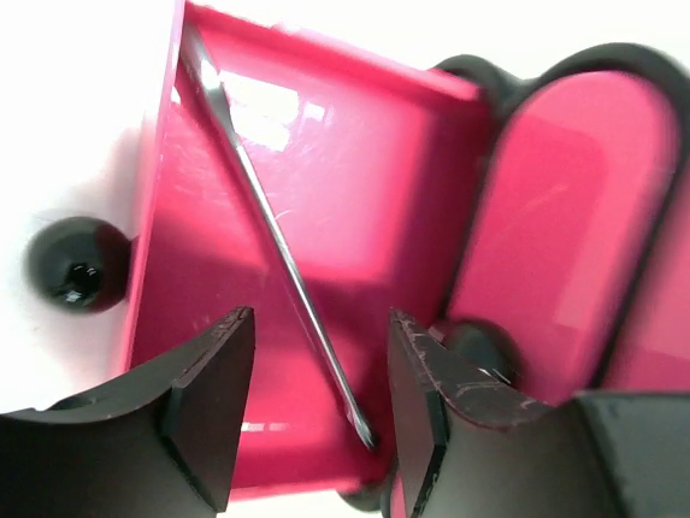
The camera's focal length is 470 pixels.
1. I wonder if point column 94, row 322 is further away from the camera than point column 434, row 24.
no
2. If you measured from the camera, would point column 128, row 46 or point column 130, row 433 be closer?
point column 130, row 433
